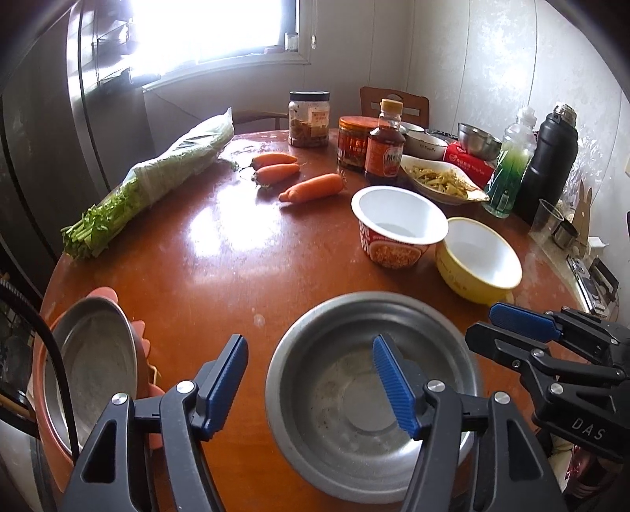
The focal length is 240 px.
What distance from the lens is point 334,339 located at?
0.176 meters

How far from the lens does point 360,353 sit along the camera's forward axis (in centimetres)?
18.3

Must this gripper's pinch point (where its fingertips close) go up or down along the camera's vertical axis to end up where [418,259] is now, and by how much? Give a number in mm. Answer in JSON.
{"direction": "up", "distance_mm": 53}

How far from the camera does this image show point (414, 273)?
254 millimetres

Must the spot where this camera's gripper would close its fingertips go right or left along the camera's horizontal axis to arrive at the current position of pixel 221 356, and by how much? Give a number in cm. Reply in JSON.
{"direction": "left", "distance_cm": 3.9}

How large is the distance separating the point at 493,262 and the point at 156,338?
388 mm

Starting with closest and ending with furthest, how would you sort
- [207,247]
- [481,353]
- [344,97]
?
[481,353] → [207,247] → [344,97]

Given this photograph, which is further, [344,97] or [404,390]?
[344,97]

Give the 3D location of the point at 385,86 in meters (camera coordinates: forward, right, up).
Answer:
(1.092, 0.444, 1.149)

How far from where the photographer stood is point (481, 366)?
0.581ft

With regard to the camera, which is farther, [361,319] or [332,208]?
[332,208]

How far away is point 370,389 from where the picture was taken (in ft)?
0.548

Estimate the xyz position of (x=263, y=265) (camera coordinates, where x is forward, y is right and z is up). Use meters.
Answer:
(0.255, -0.053, 0.010)

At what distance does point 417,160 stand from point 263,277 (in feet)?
1.339

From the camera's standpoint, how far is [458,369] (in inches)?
5.70

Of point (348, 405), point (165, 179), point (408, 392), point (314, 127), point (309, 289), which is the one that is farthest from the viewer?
point (314, 127)

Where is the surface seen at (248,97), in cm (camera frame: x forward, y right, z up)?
(101.2, -34.6, 96.0)

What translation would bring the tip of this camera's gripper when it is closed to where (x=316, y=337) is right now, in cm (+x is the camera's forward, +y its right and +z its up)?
(3.4, 0.3, -0.9)

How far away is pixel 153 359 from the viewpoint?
17.5 cm

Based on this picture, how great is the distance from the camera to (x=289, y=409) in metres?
0.128

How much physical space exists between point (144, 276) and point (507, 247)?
443 millimetres

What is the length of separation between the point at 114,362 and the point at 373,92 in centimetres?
137.8

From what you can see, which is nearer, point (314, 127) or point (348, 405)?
point (348, 405)

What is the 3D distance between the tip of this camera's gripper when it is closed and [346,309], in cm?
5.0

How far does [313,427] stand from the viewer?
142mm

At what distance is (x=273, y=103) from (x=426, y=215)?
48.87 inches

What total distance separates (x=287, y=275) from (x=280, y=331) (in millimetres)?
64
